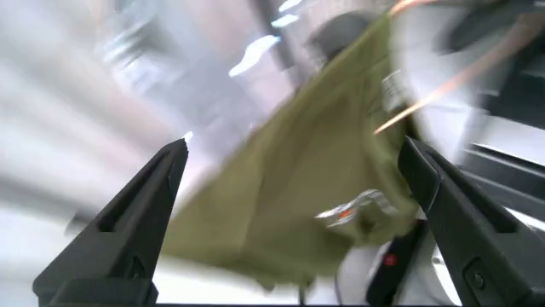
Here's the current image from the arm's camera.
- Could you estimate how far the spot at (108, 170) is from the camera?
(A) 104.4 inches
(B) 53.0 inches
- (B)
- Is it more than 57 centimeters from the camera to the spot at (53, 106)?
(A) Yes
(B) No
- (A)
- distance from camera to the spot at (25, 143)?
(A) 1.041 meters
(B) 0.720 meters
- (A)
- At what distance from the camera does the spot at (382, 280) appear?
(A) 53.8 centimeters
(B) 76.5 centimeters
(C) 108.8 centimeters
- (B)
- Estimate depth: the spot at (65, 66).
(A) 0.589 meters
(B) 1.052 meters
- (B)
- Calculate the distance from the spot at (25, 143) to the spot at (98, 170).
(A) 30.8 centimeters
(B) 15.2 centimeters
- (A)
